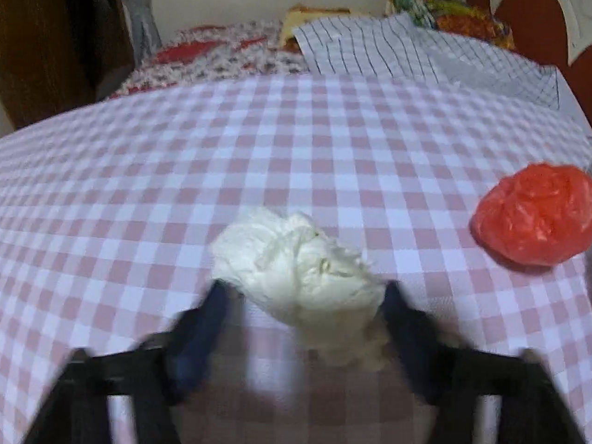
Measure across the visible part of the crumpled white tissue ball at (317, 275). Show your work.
Actual span ~ 3.8 cm
Edges: (283, 323), (341, 243)
Span in pixels = sqrt((341 - 283)**2 + (323 - 243)**2) = 99 px
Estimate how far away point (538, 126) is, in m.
0.249
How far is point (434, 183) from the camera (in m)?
0.182
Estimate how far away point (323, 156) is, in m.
0.200
